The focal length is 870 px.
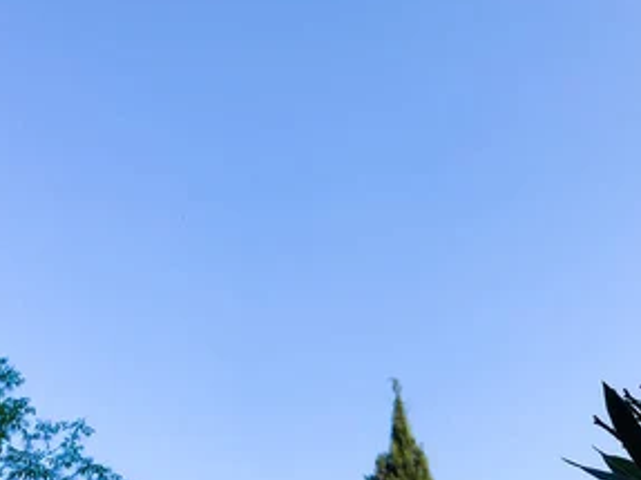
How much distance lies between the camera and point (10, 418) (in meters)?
11.6

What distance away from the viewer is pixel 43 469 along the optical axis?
38.0 feet

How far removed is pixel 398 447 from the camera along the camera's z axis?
27.5 m

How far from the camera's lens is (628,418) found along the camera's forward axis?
2346 mm
